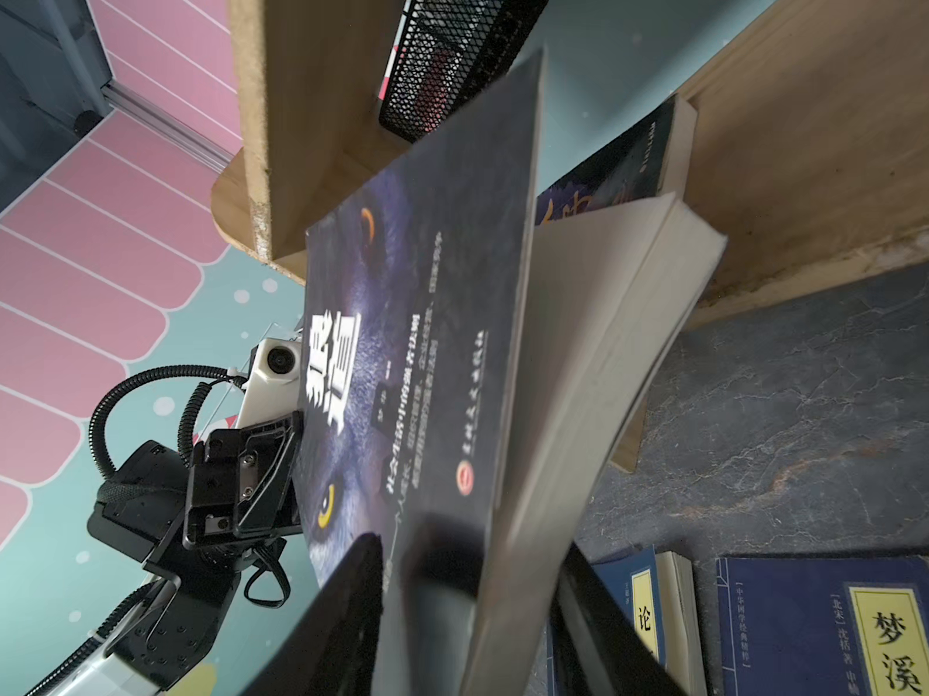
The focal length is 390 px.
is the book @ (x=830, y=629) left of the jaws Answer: No.
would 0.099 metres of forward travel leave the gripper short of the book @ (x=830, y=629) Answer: No.
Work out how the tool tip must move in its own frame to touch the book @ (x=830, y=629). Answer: Right: 0.224 metres, down: 0.167 metres and forward: 0.072 metres.
